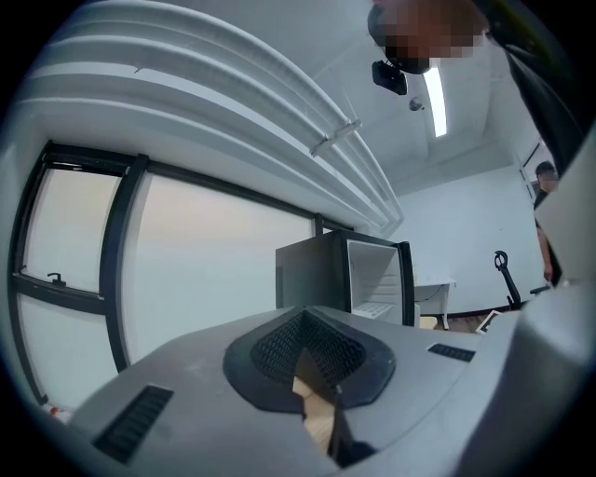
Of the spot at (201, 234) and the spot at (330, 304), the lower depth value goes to the spot at (330, 304).
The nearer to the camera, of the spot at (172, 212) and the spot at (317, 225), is the spot at (172, 212).
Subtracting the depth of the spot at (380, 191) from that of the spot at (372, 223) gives sixty-eight centimetres.
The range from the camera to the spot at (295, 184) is one hundred eight centimetres.
